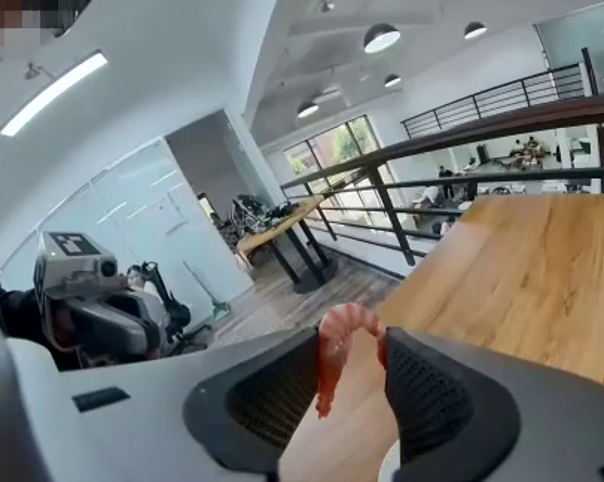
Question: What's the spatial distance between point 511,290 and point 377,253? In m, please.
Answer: 1.45 m.

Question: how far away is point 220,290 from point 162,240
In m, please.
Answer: 0.88 m.

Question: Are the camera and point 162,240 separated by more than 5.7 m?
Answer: No.

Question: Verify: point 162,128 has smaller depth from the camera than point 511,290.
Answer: No.

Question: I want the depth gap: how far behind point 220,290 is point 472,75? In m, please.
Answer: 0.44 m.

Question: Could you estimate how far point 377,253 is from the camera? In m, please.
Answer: 1.72 m.

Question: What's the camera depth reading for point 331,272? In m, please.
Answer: 2.09 m.

